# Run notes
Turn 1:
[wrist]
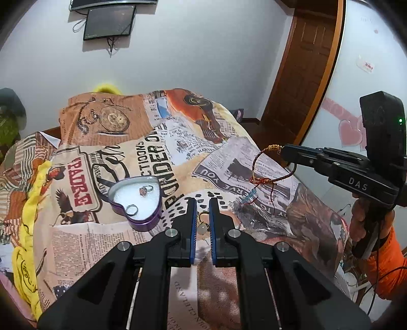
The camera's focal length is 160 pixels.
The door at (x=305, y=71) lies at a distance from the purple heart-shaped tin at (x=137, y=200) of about 217.6cm.
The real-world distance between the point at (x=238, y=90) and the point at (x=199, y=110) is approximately 137.2cm.
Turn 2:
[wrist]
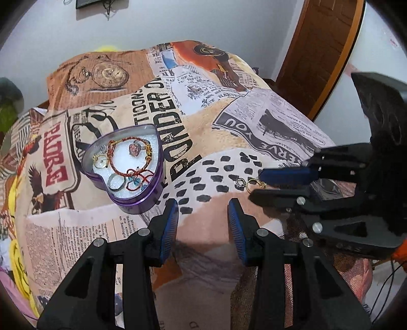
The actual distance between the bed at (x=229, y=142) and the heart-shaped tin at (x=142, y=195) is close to 10.9cm.
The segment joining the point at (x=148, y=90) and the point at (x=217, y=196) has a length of 24.4cm.
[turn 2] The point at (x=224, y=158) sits 16.0cm from the camera.
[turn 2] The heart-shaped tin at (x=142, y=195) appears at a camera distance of 13.2cm.
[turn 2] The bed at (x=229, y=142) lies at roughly 17.5cm from the camera.
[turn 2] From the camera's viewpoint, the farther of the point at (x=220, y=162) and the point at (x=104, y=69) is the point at (x=104, y=69).
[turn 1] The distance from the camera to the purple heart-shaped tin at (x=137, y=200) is 24.6cm.
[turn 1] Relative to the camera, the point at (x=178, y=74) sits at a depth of 133.3cm.
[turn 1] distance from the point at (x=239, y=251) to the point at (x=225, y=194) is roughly 21.5cm
